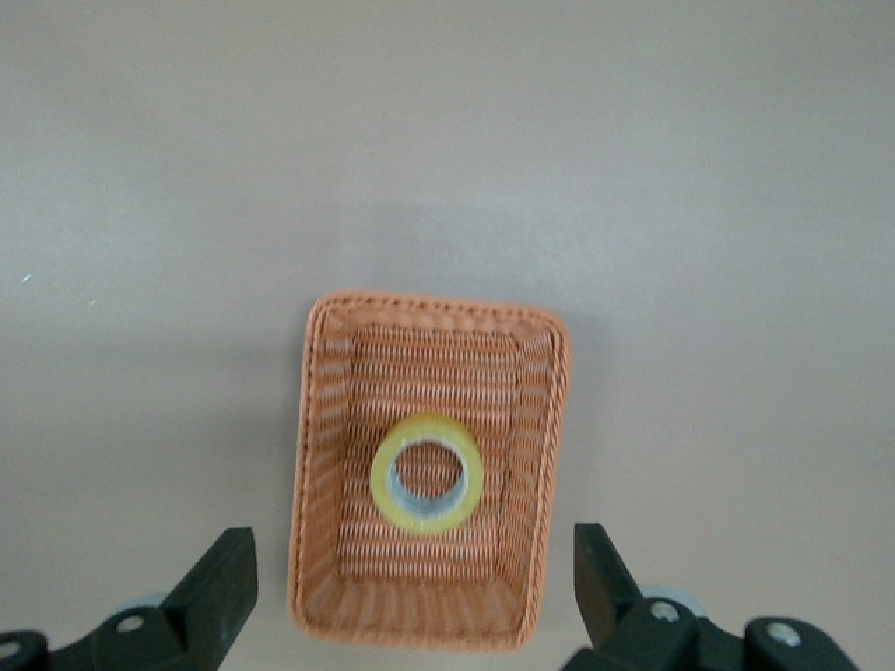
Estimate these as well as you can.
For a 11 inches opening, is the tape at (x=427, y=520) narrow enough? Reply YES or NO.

YES

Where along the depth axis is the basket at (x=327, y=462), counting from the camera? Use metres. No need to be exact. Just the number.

0.53

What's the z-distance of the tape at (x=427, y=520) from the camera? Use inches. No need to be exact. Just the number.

21

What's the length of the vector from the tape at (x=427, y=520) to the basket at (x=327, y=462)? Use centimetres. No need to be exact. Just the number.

11

